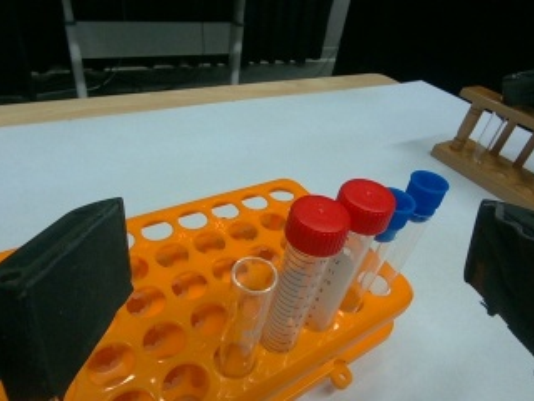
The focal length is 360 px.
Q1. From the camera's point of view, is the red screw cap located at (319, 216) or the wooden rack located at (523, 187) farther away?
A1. wooden rack

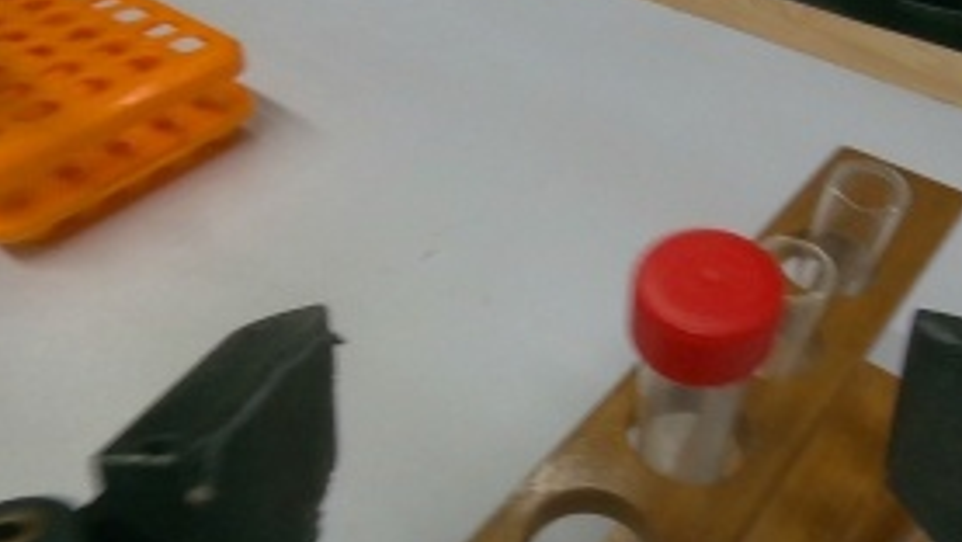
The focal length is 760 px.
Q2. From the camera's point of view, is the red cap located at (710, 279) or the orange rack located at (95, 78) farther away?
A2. orange rack

